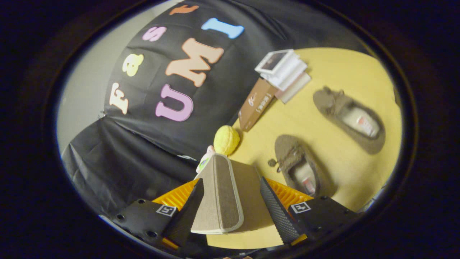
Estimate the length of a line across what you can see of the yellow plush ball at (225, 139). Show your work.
Actual size ≈ 12.8 cm
Edges: (215, 135), (237, 145)
Size in pixels = √((237 − 215)² + (145 − 135)²) = 24 px
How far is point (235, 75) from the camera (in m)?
0.789
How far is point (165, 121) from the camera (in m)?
0.945
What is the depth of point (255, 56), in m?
0.693
